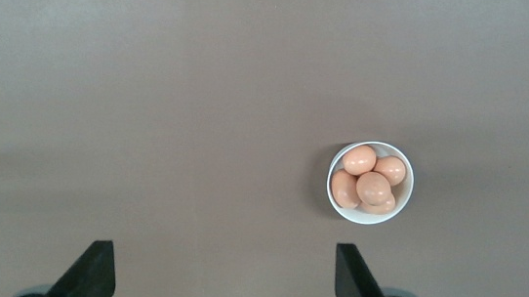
Operator: Which way must the camera pan, right or left, for the bowl located at column 401, row 190 to leave the frame without ever passing the middle?
A. right
B. left
Robot: B. left
Operator: Which side of centre would the bowl located at column 401, row 190 appear on in a copy of this photo wrongly mirrored left-to-right twice, right or left?
A. left
B. right
Robot: B. right
Operator: If a plan requires the egg located at column 343, row 181 to be right of the gripper in the camera view, is that requirement met?
A. yes
B. no
Robot: A. yes
